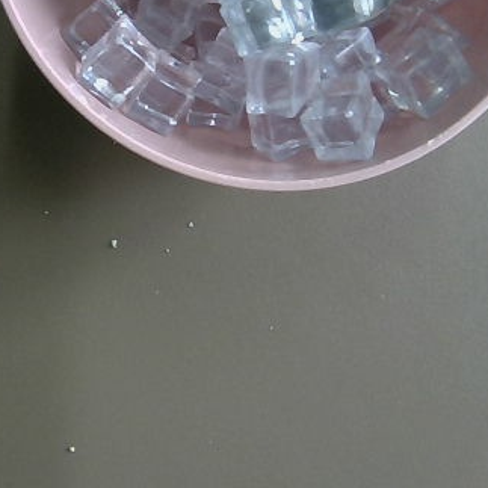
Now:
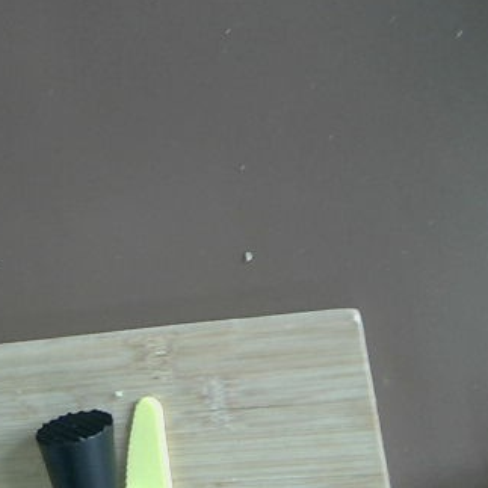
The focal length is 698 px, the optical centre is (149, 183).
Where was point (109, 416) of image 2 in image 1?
out of view
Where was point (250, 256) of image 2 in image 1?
out of view
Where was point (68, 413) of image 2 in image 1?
out of view
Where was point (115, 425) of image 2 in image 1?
out of view
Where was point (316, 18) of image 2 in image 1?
out of view
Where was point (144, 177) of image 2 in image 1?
out of view
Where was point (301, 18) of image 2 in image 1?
out of view
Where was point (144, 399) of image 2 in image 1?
out of view
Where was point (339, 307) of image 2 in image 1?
out of view
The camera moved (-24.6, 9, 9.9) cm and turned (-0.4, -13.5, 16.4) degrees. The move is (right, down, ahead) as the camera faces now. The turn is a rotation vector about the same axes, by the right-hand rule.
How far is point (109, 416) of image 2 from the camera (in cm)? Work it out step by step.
In image 1: out of view, so can't triangulate
Depth by eye ≈ 28.5 cm
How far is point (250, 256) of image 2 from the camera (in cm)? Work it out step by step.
In image 1: out of view, so can't triangulate
Depth by eye ≈ 29.5 cm
